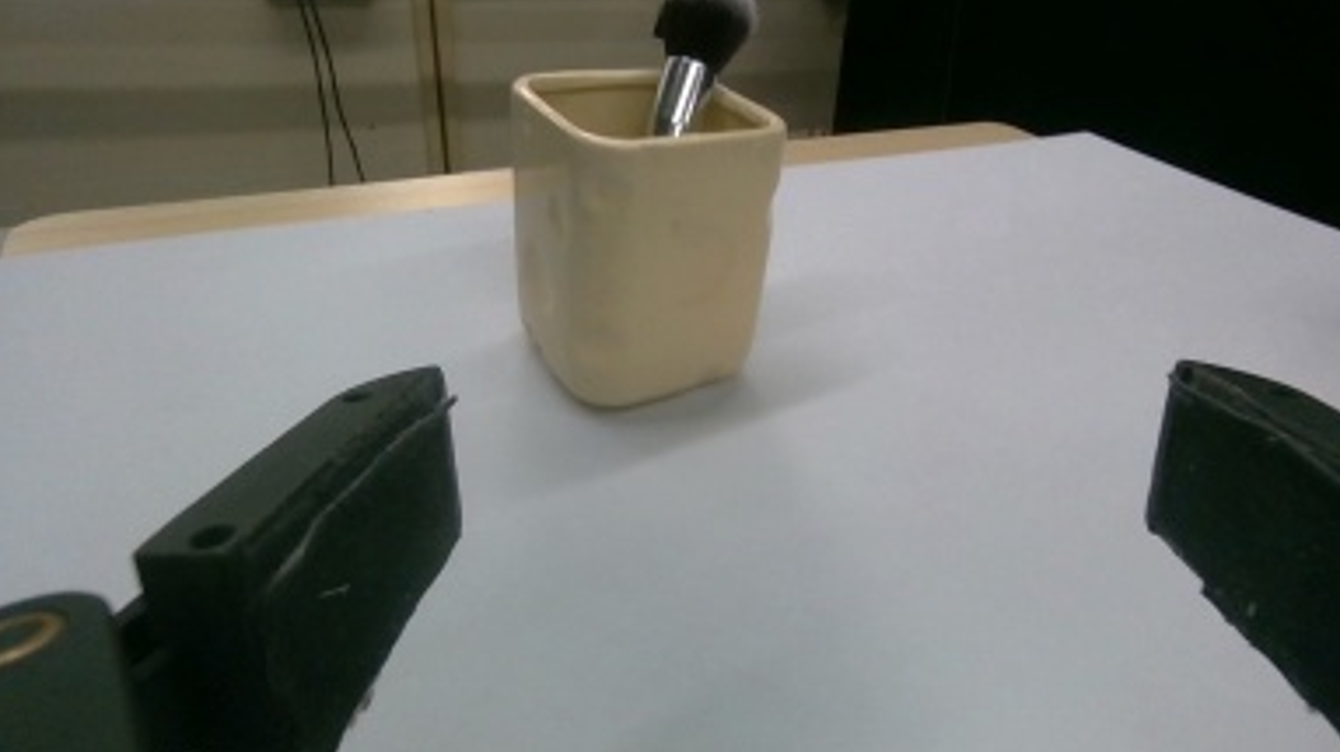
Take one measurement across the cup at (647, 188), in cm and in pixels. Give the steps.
Physical span ≈ 13.3 cm
Edge pixels: (647, 71), (647, 400)
Span in pixels = 400 − 71 = 329 px
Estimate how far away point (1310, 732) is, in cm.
21.2
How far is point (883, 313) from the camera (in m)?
0.385
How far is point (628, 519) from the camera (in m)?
0.250
